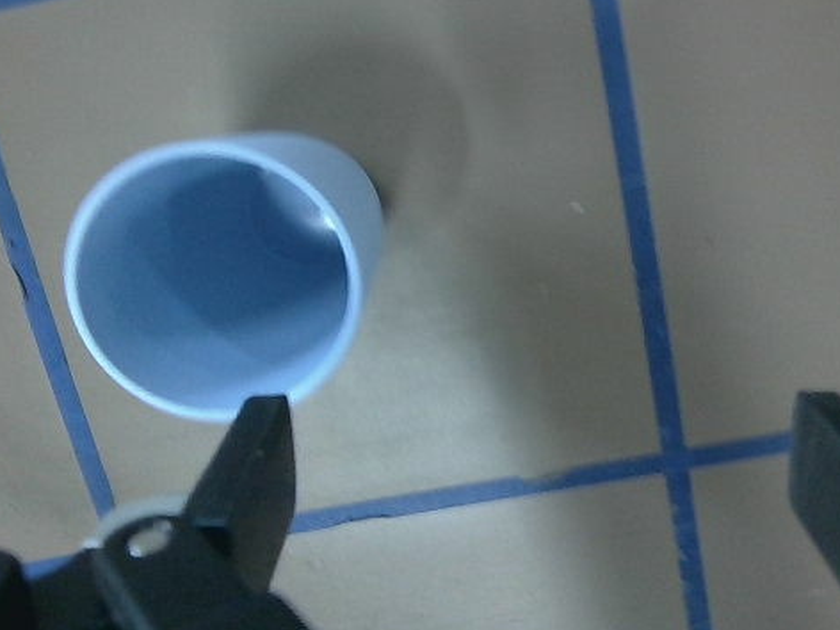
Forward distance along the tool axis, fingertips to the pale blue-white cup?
13.8 cm
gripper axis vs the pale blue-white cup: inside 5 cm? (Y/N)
N
